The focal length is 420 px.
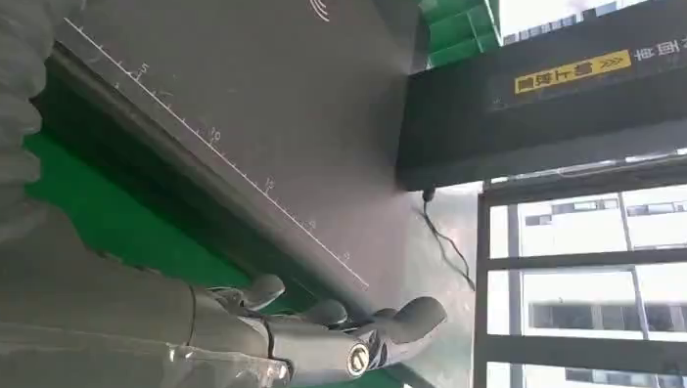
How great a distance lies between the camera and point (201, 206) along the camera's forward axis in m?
0.25

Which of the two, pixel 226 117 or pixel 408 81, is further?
pixel 408 81

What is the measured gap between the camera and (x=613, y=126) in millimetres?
338

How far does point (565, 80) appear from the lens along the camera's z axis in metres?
0.39

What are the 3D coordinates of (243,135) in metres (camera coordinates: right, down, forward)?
(-0.061, -0.035, 0.255)

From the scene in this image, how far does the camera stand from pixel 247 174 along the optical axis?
254mm

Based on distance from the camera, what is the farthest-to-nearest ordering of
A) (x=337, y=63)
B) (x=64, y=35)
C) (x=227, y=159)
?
(x=337, y=63) → (x=227, y=159) → (x=64, y=35)

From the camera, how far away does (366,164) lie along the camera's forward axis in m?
0.39

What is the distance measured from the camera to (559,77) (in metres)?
0.39

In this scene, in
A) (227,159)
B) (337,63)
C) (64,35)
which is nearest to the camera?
(64,35)

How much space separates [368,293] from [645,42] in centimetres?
31.9

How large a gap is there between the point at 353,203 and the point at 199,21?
0.19 meters

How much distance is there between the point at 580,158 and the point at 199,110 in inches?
12.04

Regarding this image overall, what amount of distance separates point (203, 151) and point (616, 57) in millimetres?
358

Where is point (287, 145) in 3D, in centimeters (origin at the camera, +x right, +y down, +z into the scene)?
(-3.9, -3.4, 29.2)

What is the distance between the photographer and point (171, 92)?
0.21 meters

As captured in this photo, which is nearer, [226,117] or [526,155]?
[226,117]

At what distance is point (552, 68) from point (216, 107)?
0.32m

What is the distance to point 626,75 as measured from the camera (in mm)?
356

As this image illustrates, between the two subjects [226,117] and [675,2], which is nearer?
[226,117]

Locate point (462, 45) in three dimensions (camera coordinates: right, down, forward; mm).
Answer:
(172, -215, 620)

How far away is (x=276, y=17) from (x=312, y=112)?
7.2 centimetres

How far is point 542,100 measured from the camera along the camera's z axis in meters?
0.39
